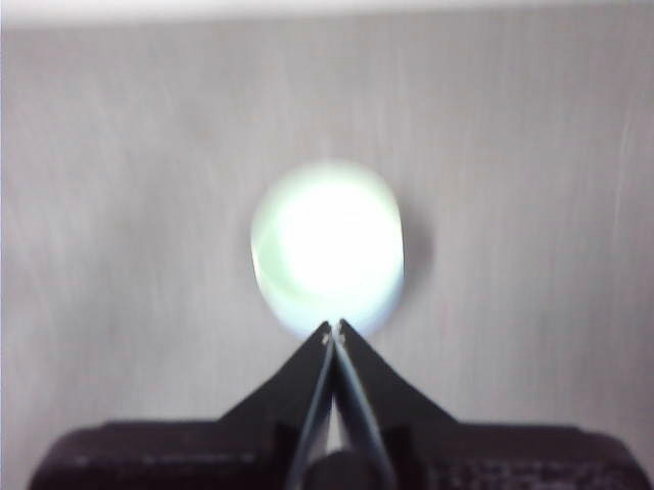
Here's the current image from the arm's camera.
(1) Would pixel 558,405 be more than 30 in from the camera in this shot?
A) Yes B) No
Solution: B) No
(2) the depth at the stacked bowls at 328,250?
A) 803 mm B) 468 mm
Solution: B) 468 mm
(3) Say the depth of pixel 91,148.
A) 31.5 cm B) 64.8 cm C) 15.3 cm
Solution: B) 64.8 cm
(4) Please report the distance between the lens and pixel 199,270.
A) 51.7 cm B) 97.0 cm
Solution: A) 51.7 cm
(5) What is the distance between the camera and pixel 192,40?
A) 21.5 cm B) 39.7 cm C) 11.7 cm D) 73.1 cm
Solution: D) 73.1 cm
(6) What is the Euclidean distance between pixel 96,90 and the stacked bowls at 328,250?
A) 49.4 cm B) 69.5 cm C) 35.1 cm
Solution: A) 49.4 cm
